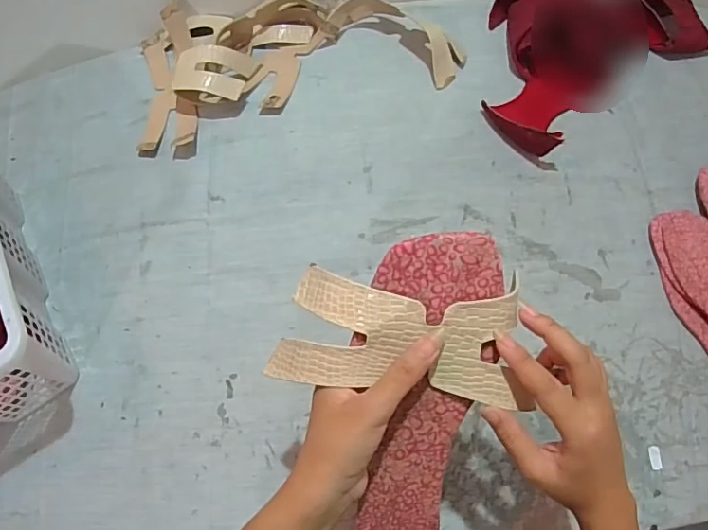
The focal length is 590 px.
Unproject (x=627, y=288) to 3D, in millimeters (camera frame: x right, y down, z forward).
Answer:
(284, 17, 561)

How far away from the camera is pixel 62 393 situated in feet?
1.818

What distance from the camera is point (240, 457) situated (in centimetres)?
52.4

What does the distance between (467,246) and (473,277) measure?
0.019 m

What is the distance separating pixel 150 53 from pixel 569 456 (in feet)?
2.266

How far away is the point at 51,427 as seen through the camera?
54.0 cm

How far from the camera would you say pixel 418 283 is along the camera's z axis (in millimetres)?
320

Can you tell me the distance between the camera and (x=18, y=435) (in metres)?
0.534

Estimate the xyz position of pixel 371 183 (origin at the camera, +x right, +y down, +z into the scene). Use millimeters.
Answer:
(19, -88, 627)

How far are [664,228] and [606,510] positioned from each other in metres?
0.366

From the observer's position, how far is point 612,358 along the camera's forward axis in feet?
1.759

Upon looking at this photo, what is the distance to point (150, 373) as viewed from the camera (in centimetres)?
56.0

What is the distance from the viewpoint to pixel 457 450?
0.509 metres

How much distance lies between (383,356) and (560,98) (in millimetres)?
480

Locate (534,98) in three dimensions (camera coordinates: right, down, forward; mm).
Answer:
(214, -205, 660)

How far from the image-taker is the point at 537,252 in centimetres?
58.8
